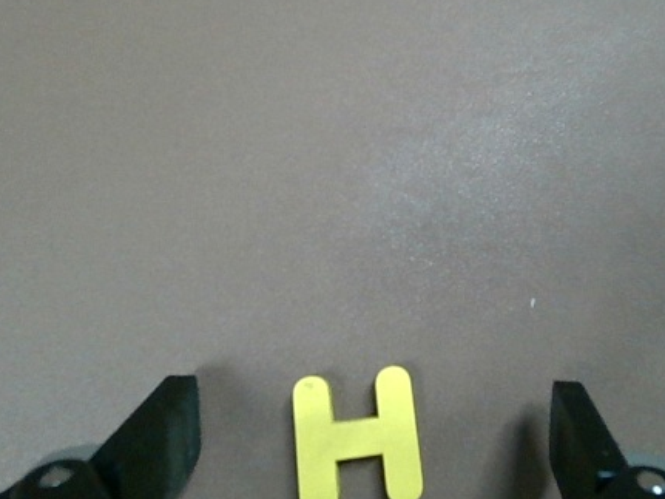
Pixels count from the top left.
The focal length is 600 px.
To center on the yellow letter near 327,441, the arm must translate left.
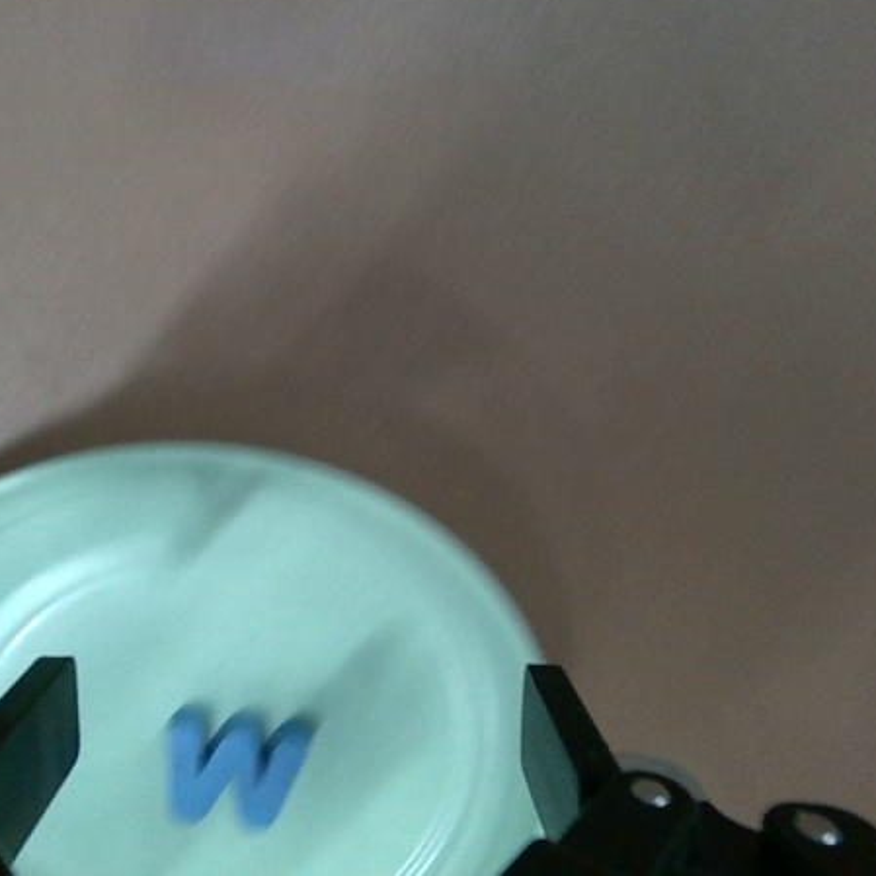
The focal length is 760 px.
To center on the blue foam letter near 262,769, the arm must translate left.
